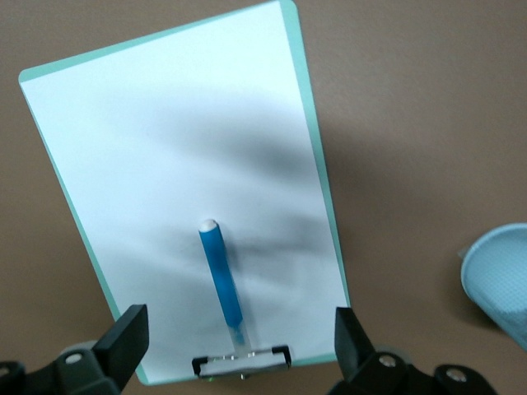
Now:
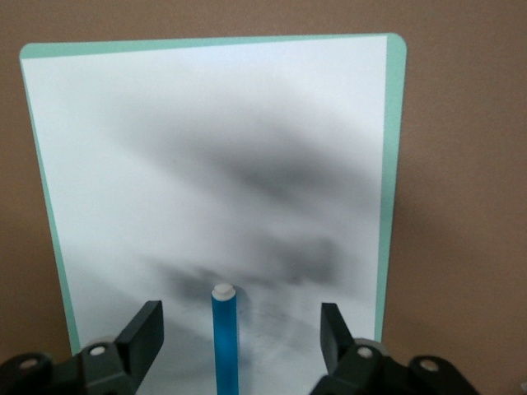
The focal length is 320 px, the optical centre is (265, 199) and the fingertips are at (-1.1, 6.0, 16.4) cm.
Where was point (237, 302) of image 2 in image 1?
[221, 233]
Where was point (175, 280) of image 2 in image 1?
[176, 239]
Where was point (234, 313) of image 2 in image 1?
[221, 245]
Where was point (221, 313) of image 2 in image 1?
[211, 247]
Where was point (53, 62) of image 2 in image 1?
[44, 80]
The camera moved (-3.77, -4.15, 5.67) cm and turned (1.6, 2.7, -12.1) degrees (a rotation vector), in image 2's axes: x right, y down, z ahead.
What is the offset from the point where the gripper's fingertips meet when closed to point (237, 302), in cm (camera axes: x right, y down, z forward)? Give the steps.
Match in image 1: (221, 233)
Lens distortion: small
Corrected for the turn = (221, 233) rotated by (-1.6, -2.7, 12.1) degrees = (198, 231)
Disparity in y = 231 - 302 = -71 px
Pixels from centre = 231 - 199 = 32 px
Depth = (focal length × move down - pixels from centre × move ahead) / disparity = (320 × (-4.15) - 32 × 5.67) / (-71) = (-1328 - 181.44) / (-71) = -1509.44 / (-71) = 21.3 cm
Right of the camera = (x - centre x) × depth / focal length = (237 - 265) × 21.3 / 320 = -1.9 cm
Down from the camera = (y - centre y) × depth / focal length = (302 - 199) × 21.3 / 320 = 6.9 cm
From the fingertips = (right, down, depth) - fingertips = (-1.9, 6.9, 21.3) - (-1.1, 6.0, 16.4) = (-0.8, 0.9, 4.9) cm
Is that point where the fingertips would close? no
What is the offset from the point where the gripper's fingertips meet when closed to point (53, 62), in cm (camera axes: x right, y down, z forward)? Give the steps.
Match in image 1: (44, 80)
Lens distortion: small
Corrected for the turn = (44, 80) rotated by (-1.6, -2.7, 12.1) degrees = (54, 40)
Disparity in y = 40 - 62 = -22 px
Pixels from centre = 40 - 199 = -159 px
Depth = (focal length × move down - pixels from centre × move ahead) / disparity = (320 × (-4.15) - (-159) × 5.67) / (-22) = (-1328 - (-901.53)) / (-22) = -426.47 / (-22) = 19.4 cm
Right of the camera ≈ -13.0 cm
Down from the camera ≈ -8.4 cm
From the fingertips = (right, down, depth) - fingertips = (-13.0, -8.4, 19.4) - (-1.1, 6.0, 16.4) = (-11.9, -14.4, 3.0) cm
Is that point where the fingertips would close? no
